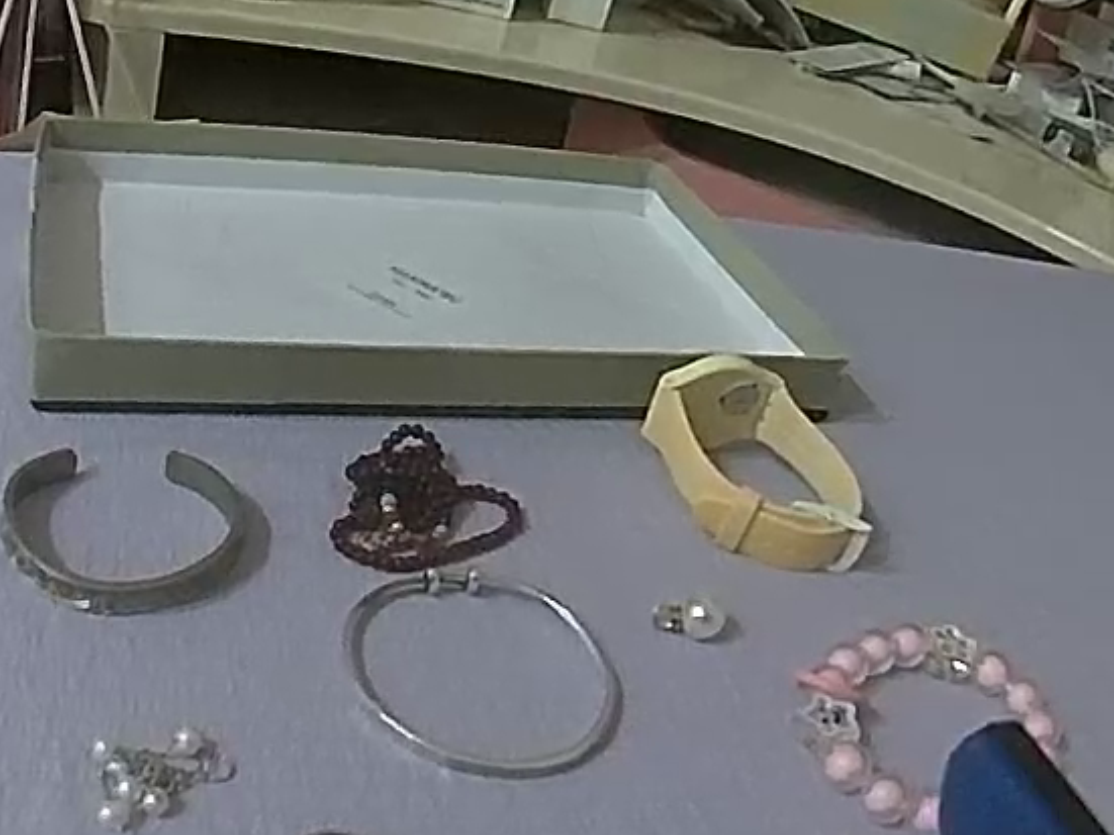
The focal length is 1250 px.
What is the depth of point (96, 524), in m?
0.34
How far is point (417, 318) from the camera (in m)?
0.47
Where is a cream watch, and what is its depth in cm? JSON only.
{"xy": [712, 407], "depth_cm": 41.4}
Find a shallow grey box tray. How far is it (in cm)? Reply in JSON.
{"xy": [207, 271], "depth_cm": 47.4}
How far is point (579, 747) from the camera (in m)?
0.30
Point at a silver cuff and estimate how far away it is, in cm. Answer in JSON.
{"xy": [441, 581], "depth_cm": 34.3}
